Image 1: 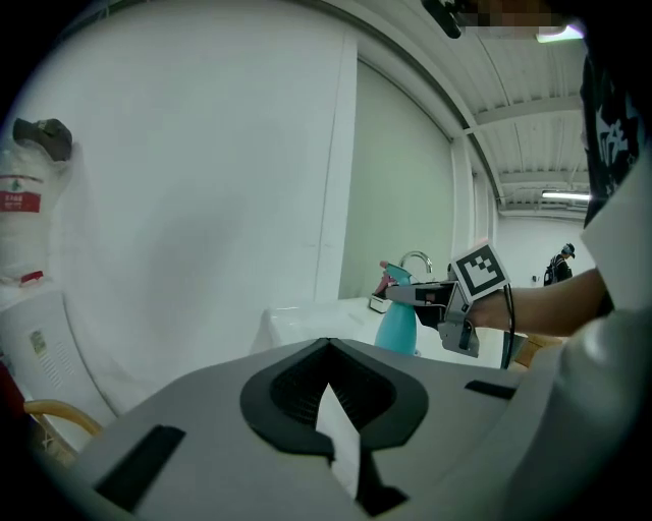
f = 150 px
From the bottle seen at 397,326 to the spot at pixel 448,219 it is 1.697 meters.
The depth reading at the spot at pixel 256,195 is 0.403 meters.
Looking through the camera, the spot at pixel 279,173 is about 0.425 meters away.
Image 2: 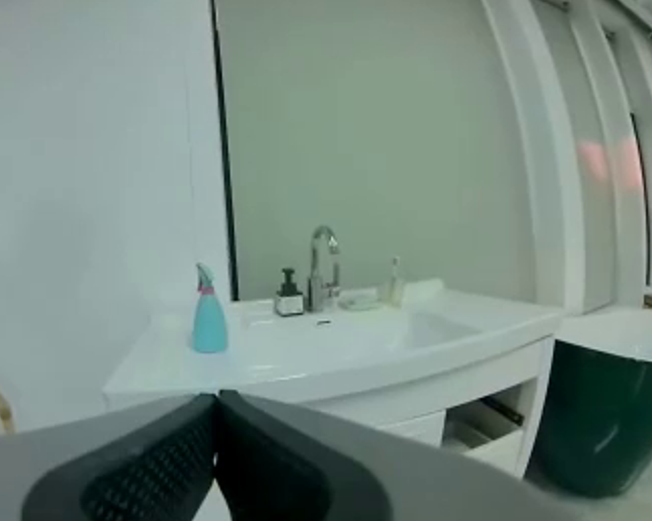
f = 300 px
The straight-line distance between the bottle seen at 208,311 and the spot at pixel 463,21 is 2.020 meters.
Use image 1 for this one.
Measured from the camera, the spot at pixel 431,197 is 1.120 meters away.
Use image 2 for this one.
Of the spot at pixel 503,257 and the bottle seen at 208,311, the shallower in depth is the bottle seen at 208,311.
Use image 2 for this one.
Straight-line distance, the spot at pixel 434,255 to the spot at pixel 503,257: 0.447 meters.
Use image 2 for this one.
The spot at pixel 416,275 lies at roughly 1.334 meters from the camera.
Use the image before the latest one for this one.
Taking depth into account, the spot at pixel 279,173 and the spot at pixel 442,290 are 0.501 meters apart.
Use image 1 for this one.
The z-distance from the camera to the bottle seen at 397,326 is 0.250 meters.
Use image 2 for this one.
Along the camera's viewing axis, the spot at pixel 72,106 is 0.722 meters out.
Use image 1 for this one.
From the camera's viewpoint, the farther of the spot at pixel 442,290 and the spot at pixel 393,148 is the spot at pixel 393,148.
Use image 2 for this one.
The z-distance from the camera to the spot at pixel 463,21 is 1.504 meters.
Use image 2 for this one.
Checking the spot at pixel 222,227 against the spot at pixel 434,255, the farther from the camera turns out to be the spot at pixel 434,255.
